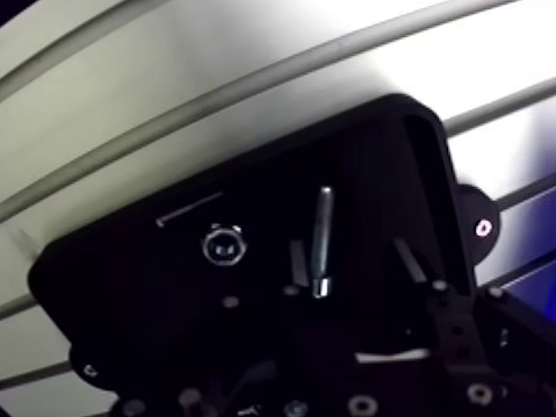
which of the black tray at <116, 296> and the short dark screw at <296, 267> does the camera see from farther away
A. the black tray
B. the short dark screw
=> A
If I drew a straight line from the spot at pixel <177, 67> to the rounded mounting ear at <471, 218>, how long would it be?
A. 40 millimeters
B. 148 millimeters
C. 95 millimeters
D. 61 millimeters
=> B
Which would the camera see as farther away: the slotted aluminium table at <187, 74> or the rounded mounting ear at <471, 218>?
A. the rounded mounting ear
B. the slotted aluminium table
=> A
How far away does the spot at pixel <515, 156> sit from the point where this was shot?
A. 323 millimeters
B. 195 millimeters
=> B
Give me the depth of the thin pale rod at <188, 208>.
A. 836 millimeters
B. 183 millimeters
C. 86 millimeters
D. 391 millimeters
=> B
